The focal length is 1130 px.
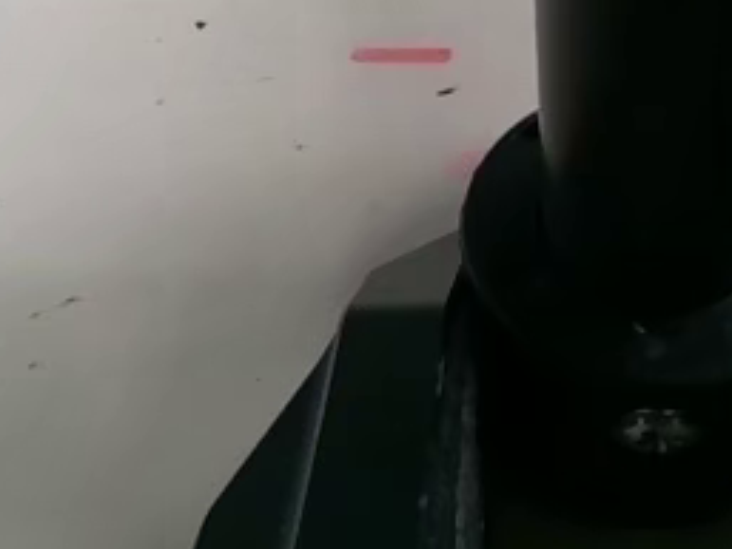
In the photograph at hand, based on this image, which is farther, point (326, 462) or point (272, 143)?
point (272, 143)

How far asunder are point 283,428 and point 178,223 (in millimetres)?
48

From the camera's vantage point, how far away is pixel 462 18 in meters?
0.129

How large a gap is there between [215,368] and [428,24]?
49 millimetres

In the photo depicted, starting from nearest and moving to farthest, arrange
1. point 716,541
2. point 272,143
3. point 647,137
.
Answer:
1. point 647,137
2. point 716,541
3. point 272,143

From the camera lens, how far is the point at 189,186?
11.8cm

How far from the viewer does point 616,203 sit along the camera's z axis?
6.8 centimetres

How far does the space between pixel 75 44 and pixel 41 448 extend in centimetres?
5.3

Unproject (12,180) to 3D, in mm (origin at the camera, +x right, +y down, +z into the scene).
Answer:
(-36, -10, 121)

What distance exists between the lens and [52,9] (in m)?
0.138

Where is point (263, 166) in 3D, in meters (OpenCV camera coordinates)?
(-0.011, -0.011, 0.119)

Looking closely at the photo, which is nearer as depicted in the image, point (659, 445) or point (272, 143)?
point (659, 445)

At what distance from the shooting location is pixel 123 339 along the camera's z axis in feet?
0.351

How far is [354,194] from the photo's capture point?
4.53 inches

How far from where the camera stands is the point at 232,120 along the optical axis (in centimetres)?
12.4

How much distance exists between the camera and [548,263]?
0.077 metres

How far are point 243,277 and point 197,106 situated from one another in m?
0.025
